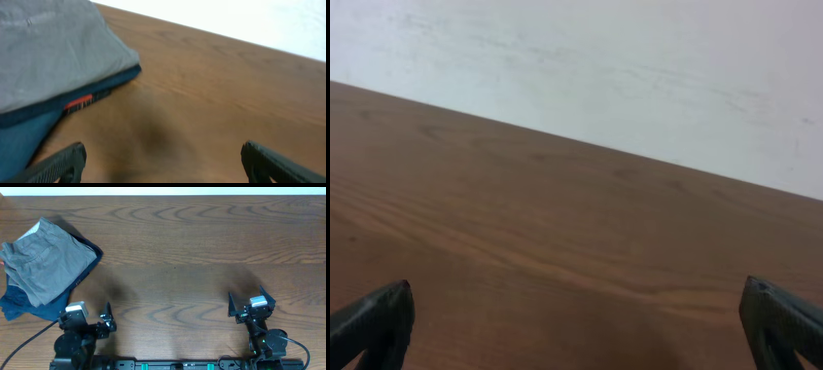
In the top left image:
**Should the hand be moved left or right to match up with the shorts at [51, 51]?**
left

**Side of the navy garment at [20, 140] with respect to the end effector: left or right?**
left

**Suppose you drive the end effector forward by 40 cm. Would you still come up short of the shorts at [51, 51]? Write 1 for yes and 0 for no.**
0

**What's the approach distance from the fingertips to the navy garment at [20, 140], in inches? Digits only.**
4.1

